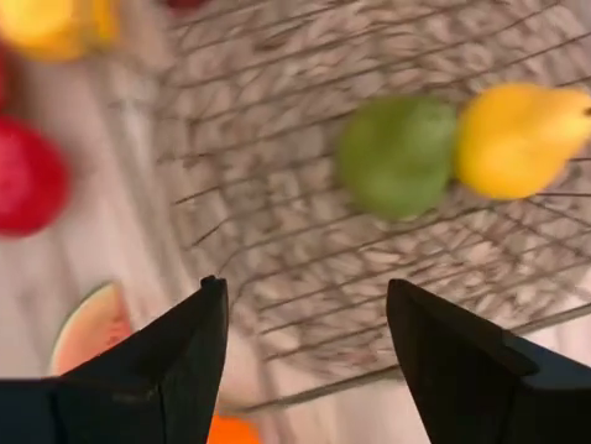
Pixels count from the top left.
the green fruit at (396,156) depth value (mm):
228
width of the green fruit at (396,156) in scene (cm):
7.4
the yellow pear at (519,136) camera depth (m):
0.234
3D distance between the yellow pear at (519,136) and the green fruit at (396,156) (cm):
7.6
